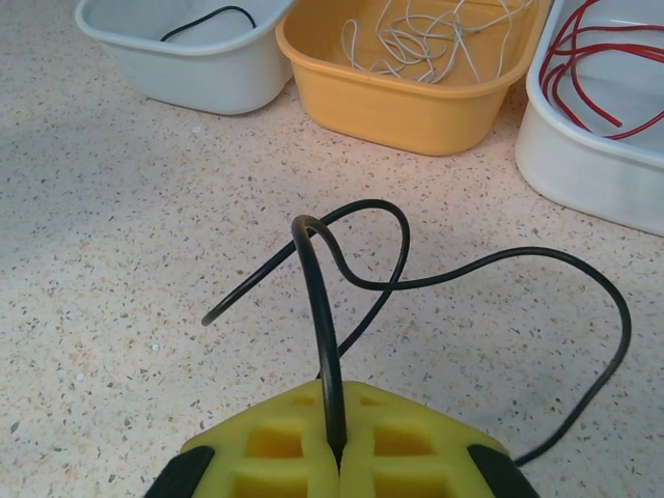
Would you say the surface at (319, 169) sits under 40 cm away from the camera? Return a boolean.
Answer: true
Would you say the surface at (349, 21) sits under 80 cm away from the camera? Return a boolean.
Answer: true
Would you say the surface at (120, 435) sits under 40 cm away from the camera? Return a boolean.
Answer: true
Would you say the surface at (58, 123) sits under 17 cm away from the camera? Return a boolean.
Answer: false
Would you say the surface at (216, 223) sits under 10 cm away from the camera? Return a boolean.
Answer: false
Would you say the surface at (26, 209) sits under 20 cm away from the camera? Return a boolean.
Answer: false
